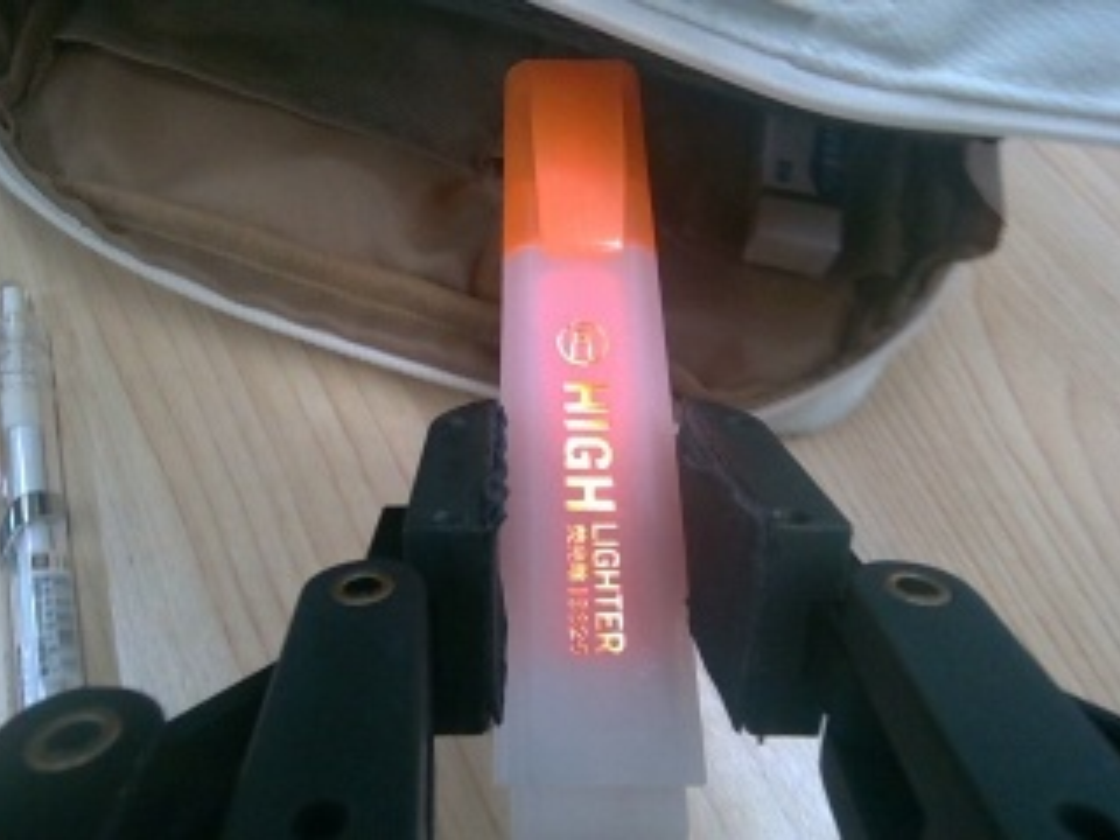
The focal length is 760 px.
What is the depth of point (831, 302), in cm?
15.9
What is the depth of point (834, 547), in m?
0.07
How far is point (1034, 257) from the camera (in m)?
0.17
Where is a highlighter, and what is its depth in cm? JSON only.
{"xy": [600, 757], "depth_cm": 7.7}
